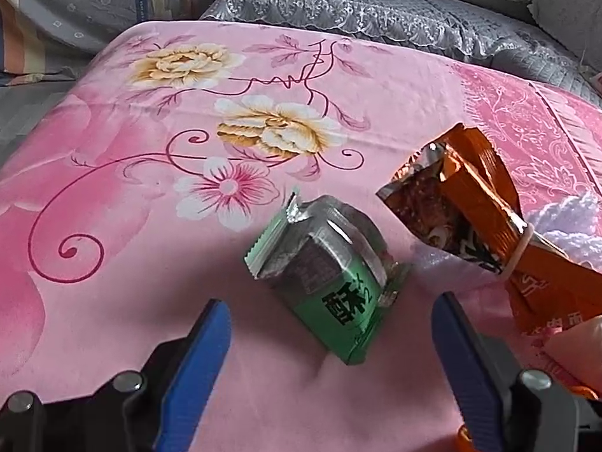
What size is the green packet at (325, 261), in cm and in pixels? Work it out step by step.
Physical span ~ 7.2 cm
Endpoints: (277, 213), (382, 318)
Apparent span = sqrt((382 - 277)**2 + (318 - 213)**2) = 148 px
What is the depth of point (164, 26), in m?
0.435
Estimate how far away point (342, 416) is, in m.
0.154
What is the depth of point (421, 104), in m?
0.366
